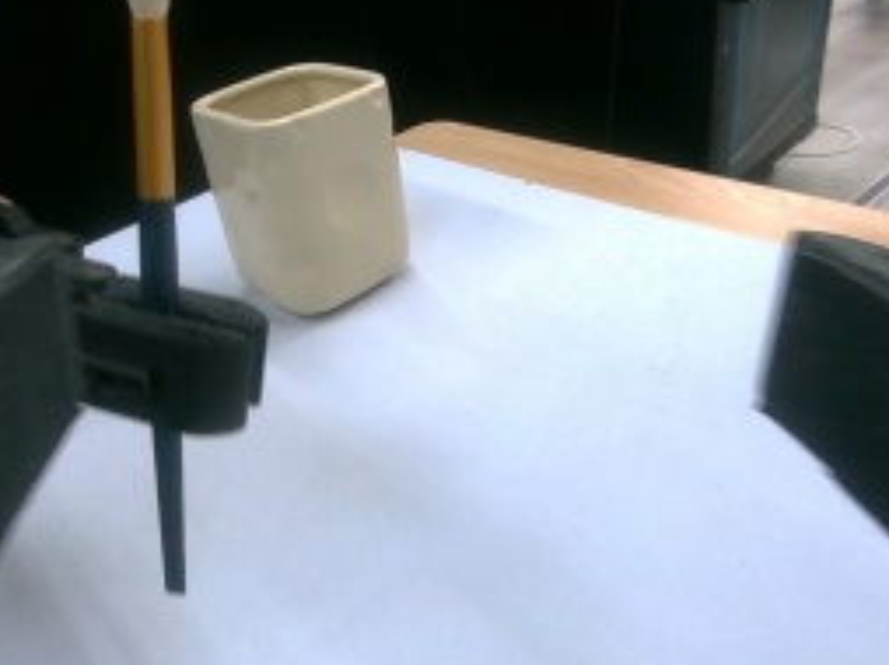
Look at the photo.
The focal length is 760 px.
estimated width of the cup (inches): 3.6
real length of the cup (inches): 5.2
